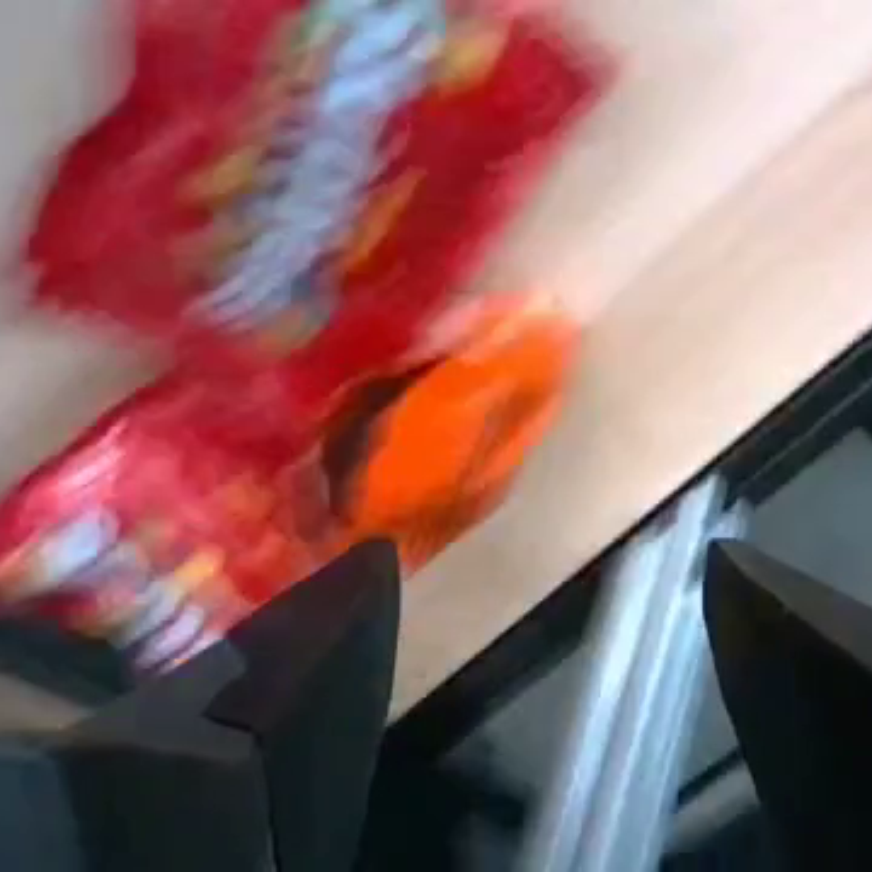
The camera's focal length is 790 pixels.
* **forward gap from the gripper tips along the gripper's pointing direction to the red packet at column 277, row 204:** 1.3 in
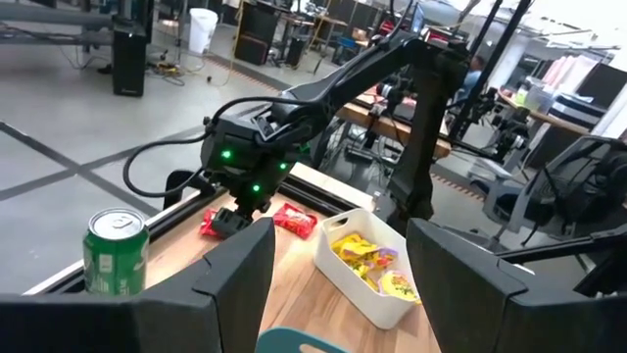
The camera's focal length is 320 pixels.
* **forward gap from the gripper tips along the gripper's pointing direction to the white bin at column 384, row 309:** 11.1 in
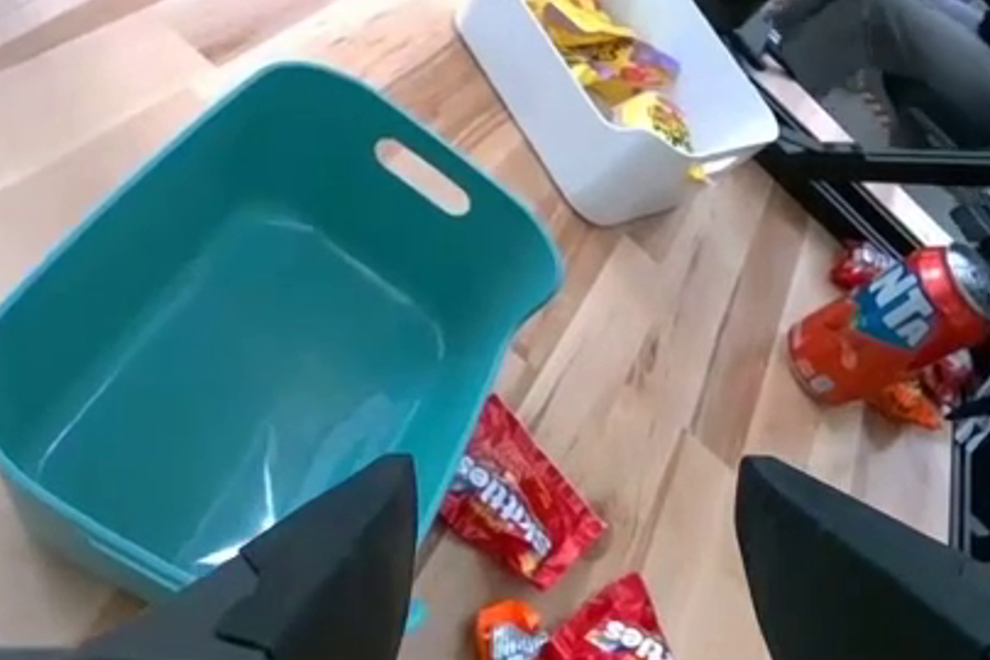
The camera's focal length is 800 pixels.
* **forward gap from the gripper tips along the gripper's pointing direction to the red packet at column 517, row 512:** 8.1 in
